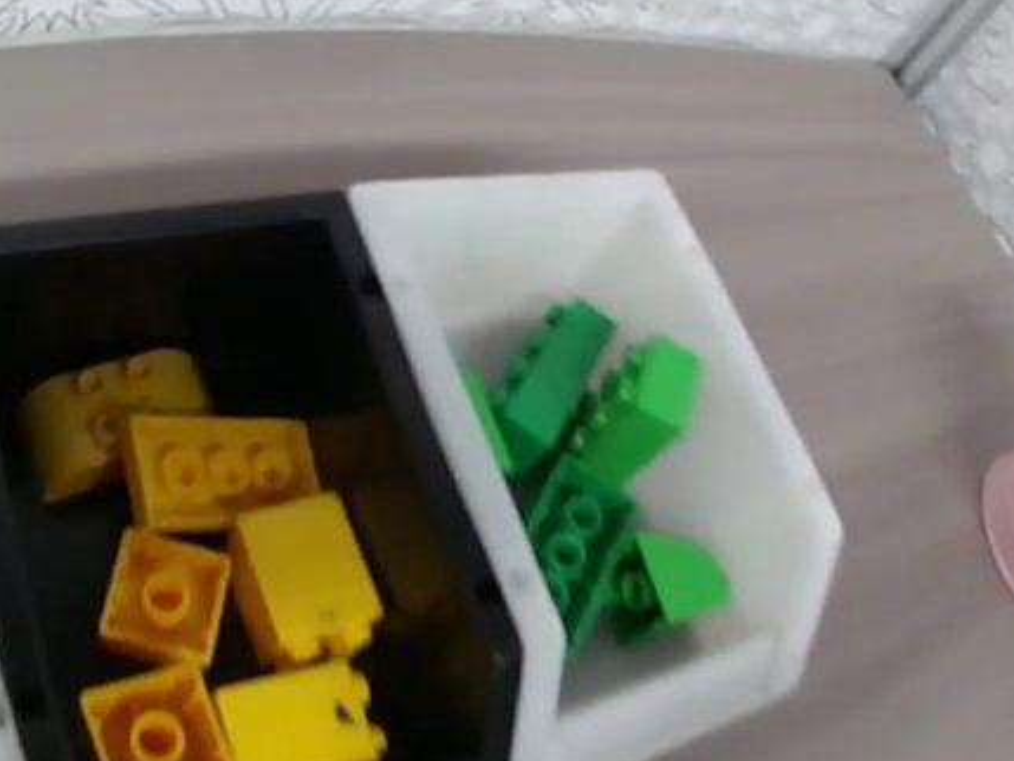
Would nudging the green lego located at (637, 412) rightward in the camera's view give it more room from the yellow lego located at (301, 736)?
Answer:
Yes.
With image x growing to the right, if the target is the yellow lego located at (301, 736) and the gripper is at the green lego located at (637, 412), is the error (target x minus gripper x) negative or positive?
Answer:
Negative.
